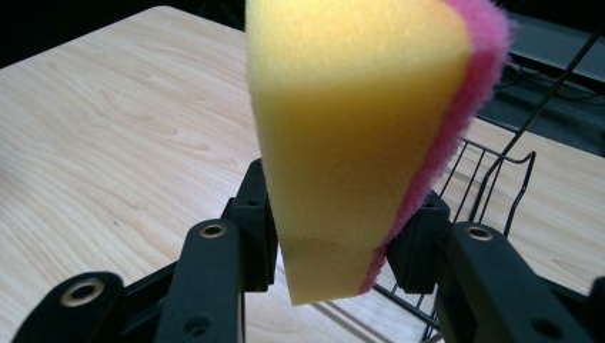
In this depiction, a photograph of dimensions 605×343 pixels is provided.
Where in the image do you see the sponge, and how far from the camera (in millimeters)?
[348, 135], 43 millimeters

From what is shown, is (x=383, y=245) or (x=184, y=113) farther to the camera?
(x=184, y=113)

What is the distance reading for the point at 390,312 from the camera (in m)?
0.23

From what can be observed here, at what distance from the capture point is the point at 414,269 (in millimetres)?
79

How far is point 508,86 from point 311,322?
1888mm

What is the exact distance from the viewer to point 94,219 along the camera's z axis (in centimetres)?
27.7

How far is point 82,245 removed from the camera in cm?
26.0

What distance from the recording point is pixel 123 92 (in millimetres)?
403

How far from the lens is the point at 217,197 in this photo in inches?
11.68

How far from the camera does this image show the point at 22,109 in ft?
1.23

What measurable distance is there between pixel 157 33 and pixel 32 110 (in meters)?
0.22

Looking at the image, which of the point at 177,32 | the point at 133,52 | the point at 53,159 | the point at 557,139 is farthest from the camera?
the point at 557,139

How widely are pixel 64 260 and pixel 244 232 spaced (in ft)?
0.84

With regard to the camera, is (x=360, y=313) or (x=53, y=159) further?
(x=53, y=159)

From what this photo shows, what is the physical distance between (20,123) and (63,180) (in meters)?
0.12

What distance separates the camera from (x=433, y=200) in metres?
0.08

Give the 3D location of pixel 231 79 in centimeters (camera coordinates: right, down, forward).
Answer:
(-9.7, -12.7, 42.8)

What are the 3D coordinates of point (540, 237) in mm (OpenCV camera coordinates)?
(216, 61, 279)
